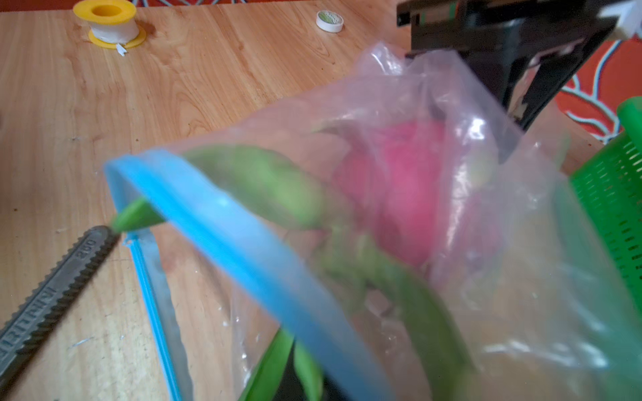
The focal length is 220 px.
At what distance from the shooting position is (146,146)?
20.6cm

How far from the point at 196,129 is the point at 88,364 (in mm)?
181

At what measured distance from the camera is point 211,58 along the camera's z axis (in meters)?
0.287

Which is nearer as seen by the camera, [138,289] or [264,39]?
[138,289]

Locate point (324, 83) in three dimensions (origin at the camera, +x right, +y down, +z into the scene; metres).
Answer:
(0.014, -0.142, 0.304)

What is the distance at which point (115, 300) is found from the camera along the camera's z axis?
0.477 ft

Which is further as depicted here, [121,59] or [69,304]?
[121,59]

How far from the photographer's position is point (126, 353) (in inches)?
5.27

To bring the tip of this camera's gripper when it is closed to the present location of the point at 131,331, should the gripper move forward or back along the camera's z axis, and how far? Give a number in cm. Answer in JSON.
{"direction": "forward", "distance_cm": 4.4}

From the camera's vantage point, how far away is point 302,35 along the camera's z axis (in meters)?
0.357

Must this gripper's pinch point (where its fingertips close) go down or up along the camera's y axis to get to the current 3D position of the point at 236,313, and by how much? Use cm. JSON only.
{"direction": "down", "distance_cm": 2.4}

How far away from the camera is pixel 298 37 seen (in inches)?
13.85

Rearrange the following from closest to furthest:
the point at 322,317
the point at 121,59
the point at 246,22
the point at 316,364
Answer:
the point at 316,364
the point at 322,317
the point at 121,59
the point at 246,22

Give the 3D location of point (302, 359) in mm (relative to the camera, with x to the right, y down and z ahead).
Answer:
(-3, 46, 67)

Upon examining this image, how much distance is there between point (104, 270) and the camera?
0.152 m

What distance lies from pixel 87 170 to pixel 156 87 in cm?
11.0

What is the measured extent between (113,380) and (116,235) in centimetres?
8.4

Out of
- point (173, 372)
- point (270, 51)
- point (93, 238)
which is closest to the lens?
point (173, 372)

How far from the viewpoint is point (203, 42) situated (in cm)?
30.1

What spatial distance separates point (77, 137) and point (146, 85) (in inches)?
3.27

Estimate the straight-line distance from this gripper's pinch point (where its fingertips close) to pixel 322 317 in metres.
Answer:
0.012

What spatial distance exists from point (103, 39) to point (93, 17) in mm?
19

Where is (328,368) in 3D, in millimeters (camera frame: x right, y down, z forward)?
(4, 46, 64)

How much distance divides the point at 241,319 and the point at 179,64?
279 mm

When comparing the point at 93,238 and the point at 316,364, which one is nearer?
the point at 316,364

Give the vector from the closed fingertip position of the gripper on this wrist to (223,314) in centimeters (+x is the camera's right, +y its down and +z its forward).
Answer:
(-6.2, 2.4, 5.7)

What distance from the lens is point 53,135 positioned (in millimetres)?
195
